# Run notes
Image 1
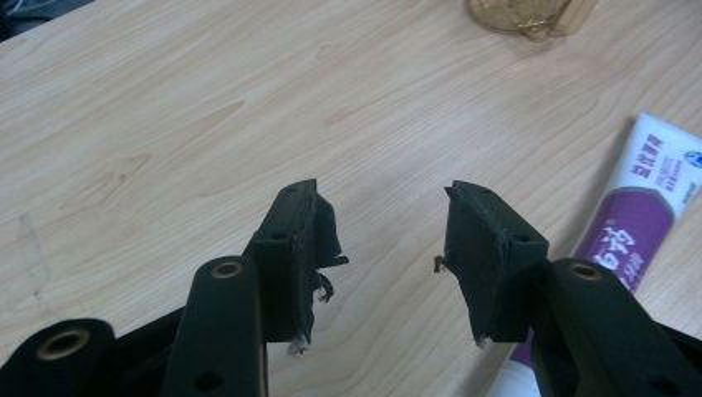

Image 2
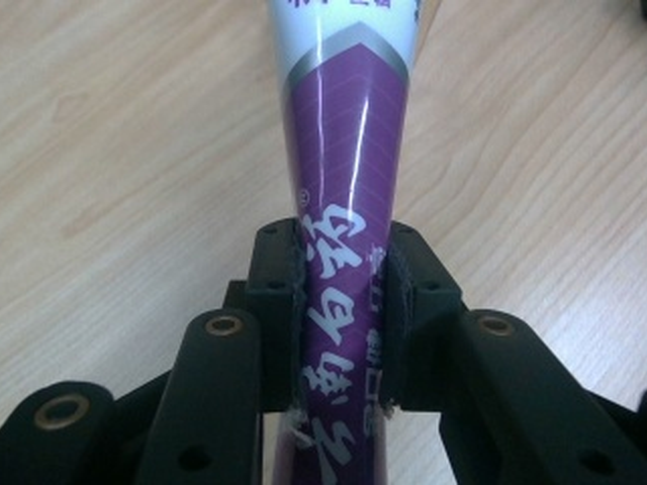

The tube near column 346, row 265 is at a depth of 3.4 inches.
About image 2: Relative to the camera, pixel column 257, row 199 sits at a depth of 7.7 inches.
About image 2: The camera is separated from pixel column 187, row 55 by 8.7 inches.
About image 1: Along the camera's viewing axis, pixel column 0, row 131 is 10.1 inches out.
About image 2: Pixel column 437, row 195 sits 7.8 inches from the camera.
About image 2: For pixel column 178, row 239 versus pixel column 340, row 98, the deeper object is pixel column 178, row 239.
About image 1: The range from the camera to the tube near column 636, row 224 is 6.6 inches.
